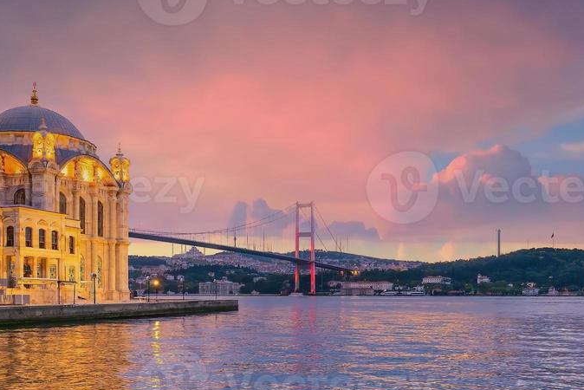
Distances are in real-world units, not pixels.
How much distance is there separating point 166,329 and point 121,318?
37.0ft

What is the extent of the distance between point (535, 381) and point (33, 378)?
16844mm

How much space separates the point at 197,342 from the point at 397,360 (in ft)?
41.1

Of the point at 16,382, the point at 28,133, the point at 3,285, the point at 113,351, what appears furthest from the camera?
the point at 28,133

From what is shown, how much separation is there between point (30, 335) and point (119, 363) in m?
14.5

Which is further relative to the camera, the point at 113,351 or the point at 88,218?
the point at 88,218

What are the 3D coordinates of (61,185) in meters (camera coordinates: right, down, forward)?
(-21.74, -0.83, 67.66)

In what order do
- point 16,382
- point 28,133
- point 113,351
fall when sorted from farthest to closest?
1. point 28,133
2. point 113,351
3. point 16,382

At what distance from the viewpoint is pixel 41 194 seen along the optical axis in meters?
63.0

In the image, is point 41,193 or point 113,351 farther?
point 41,193

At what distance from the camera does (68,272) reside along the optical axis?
6389 cm

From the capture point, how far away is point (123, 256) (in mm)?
76794

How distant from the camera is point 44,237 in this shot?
60.6 m

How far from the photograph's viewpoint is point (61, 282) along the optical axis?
6076cm

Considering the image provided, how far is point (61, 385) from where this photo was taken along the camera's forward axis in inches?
831

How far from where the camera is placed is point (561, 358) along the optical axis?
116 ft

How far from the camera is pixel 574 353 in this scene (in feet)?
126

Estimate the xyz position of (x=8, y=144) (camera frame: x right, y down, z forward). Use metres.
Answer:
(-27.62, -4.90, 69.41)

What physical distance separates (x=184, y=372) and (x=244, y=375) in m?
2.24

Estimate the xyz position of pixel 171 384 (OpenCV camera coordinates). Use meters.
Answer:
(-3.79, 5.92, 22.48)

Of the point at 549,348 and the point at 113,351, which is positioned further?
the point at 549,348

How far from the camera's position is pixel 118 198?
2987 inches

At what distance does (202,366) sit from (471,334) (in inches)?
1115
